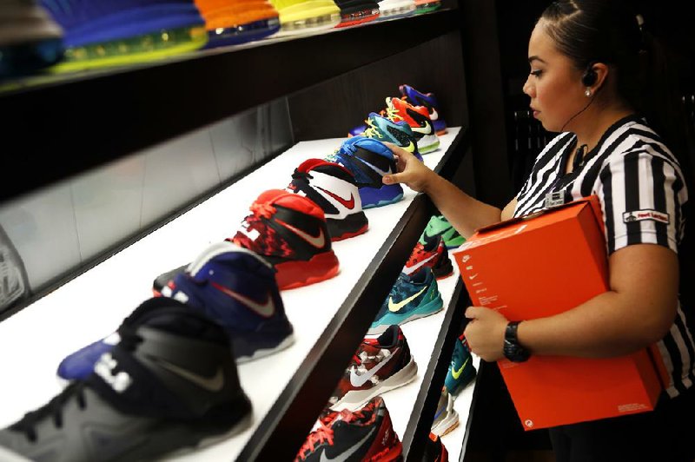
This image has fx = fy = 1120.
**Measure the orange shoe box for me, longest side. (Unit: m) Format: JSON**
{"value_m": 0.36}

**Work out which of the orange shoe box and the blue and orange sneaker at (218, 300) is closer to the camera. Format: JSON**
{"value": "blue and orange sneaker"}

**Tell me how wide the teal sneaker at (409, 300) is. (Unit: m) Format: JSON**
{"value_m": 0.09}

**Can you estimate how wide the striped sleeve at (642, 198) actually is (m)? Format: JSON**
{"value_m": 0.16}

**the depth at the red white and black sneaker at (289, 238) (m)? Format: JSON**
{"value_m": 1.64}

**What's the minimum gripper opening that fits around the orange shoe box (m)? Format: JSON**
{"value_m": 0.22}

